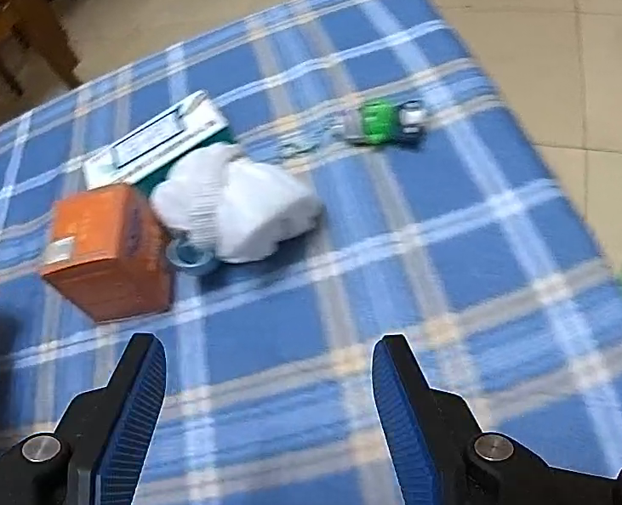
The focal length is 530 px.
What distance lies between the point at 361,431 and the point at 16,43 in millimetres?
2528

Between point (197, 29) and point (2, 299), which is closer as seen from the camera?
point (2, 299)

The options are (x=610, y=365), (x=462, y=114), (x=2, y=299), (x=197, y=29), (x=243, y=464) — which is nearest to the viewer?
(x=610, y=365)

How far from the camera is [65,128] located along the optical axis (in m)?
0.377

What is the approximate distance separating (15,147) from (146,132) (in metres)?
0.172

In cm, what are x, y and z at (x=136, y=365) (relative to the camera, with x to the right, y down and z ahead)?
(-3.5, 2.4, 10.2)

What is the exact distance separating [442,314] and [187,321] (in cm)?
11.4

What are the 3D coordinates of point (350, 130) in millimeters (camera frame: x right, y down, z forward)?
(21, -63, 266)

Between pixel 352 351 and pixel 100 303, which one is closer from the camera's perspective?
pixel 352 351

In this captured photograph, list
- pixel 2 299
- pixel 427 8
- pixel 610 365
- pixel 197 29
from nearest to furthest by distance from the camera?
pixel 610 365 < pixel 2 299 < pixel 427 8 < pixel 197 29

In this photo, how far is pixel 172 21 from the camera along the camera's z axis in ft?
5.485

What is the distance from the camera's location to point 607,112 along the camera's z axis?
0.931 metres

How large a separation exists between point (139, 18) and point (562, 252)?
6.441 ft

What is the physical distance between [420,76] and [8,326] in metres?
0.284

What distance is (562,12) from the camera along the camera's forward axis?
1137mm

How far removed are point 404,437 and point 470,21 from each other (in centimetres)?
133.5

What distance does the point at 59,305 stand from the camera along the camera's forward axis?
26.9 cm

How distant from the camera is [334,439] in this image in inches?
7.42

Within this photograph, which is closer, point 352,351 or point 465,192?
point 352,351

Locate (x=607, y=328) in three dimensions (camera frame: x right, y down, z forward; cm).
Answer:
(11.4, 3.1, 17.8)

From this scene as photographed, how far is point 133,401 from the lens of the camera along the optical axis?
0.306ft

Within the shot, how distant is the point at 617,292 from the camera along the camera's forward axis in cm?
18.4

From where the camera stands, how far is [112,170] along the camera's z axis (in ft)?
0.953
